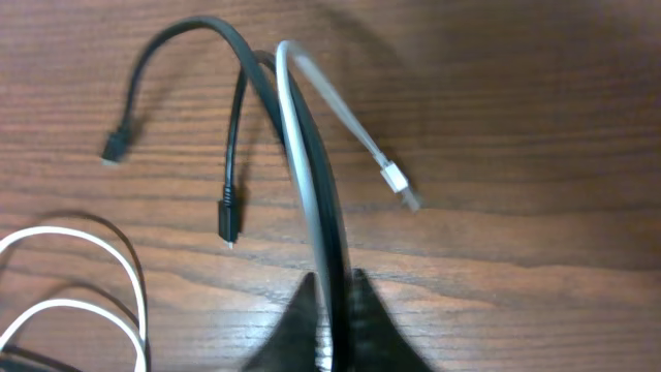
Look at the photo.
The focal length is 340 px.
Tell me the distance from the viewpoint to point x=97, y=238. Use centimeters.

19.2

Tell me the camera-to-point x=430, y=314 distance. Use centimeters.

17.2

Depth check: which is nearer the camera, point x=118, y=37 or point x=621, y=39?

point x=621, y=39

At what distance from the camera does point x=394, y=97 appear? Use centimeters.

17.9

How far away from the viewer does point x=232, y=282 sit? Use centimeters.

18.4

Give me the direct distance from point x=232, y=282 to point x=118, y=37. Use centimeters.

15.8

